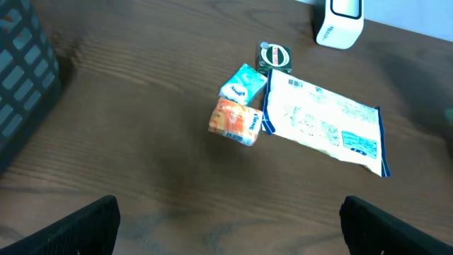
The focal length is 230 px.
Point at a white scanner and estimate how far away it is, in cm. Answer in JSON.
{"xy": [338, 13], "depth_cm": 46.5}
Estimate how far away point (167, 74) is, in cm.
39.5
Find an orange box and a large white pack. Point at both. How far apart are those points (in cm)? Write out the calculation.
Orange box: pixel (235, 121), depth ≈ 34.5 cm
Large white pack: pixel (312, 116), depth ≈ 36.1 cm
Offset in the image plane ≈ 12.2 cm
Depth offset = 36.1 - 34.5 = 1.6 cm
Total distance = √(offset in the image plane² + depth offset²) = √(12.2² + 1.6²) = 12.3 cm
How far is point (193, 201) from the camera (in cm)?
30.9
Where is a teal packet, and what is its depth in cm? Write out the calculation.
Position in the image: (241, 88)
Edges: (232, 77), (254, 96)
Span in pixels = √((254 - 232)² + (96 - 77)²) = 29 px
Actual span ≈ 4.8 cm
Depth = focal length × actual span / span in pixels = 230 × 4.8 / 29 = 38.1 cm
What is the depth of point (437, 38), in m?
0.61
